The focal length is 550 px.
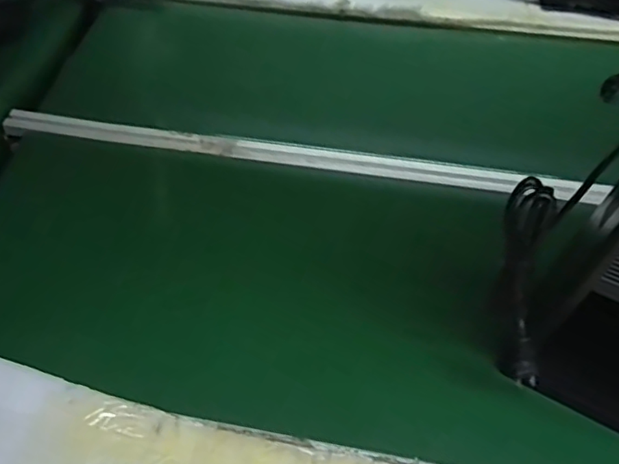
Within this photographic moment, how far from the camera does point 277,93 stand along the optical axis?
1180 millimetres

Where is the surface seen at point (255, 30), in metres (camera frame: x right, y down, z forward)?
(-0.117, -0.404, 1.154)

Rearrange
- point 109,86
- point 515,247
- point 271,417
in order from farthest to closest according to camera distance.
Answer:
1. point 109,86
2. point 271,417
3. point 515,247

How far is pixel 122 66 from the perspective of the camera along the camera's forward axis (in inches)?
43.37

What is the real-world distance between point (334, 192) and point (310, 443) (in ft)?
1.364

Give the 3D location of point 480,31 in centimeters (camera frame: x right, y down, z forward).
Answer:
(30.7, -36.9, 114.9)

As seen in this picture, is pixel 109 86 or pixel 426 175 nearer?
pixel 426 175

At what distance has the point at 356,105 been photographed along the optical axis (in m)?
1.189

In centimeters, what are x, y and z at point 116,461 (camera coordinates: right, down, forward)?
(-18.3, 21.9, 48.2)

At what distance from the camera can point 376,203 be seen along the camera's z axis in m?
0.839

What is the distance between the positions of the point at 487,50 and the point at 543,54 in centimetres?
9.4

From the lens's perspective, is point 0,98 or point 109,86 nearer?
point 0,98

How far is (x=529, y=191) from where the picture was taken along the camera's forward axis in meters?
0.473

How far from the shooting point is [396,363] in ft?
2.619

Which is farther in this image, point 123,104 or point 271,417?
point 123,104

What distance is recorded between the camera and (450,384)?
75.6 centimetres

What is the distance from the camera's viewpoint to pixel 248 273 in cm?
86.7

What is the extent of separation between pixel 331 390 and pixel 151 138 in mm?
465

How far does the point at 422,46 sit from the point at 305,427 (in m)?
0.755

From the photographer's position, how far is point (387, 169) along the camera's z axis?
33.08 inches

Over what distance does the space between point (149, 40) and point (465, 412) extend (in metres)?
0.899

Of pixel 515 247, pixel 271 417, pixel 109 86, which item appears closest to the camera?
pixel 515 247

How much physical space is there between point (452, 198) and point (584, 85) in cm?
43.9
